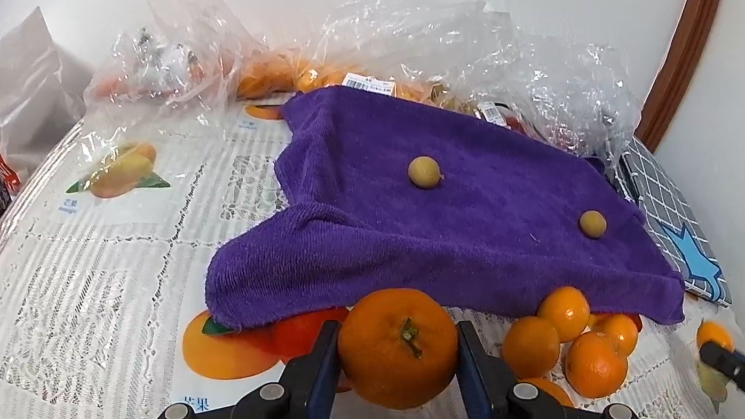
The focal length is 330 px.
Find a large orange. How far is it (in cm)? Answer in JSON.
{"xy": [397, 350], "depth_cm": 9.7}
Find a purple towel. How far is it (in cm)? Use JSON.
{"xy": [456, 217], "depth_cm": 23.5}
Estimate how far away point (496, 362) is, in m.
0.090
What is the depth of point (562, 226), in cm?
27.9
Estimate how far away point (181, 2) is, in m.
0.193
